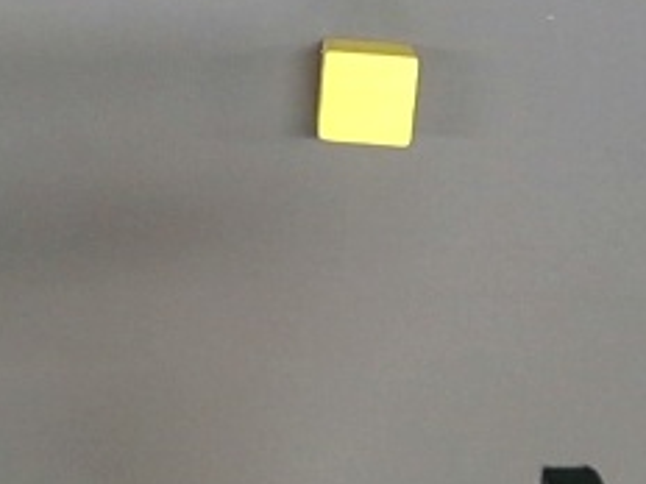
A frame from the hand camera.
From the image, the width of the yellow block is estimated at 5 cm.
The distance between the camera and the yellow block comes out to 57 cm.
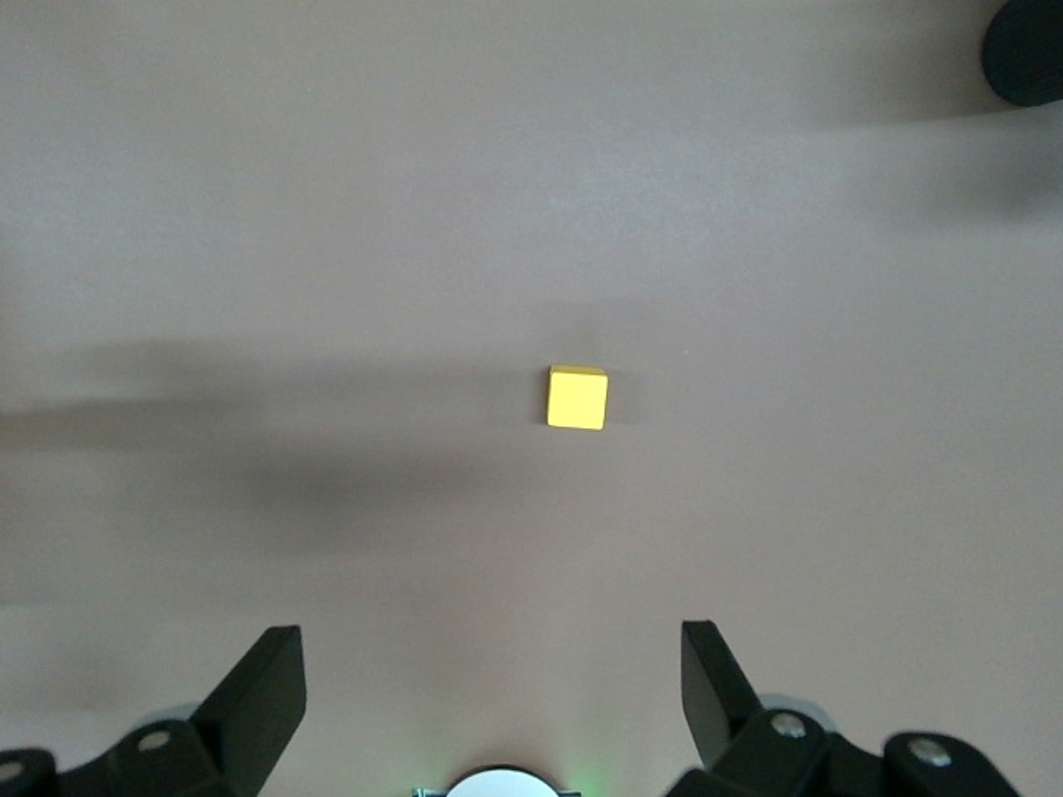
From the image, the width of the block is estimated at 5 cm.
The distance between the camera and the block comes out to 57 cm.
